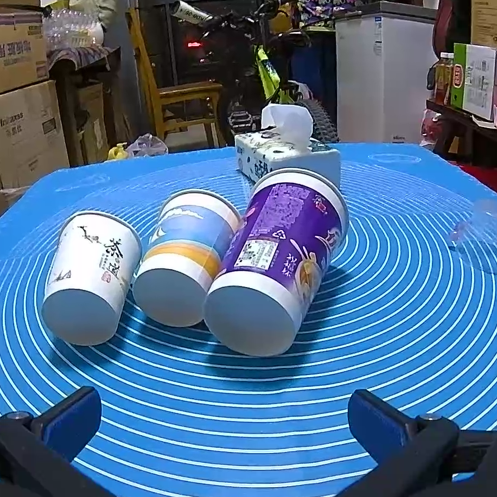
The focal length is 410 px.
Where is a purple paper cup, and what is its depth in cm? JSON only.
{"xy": [287, 236], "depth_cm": 23.1}
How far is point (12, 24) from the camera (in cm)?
79.0
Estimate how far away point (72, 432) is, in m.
0.113
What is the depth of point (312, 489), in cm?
16.0
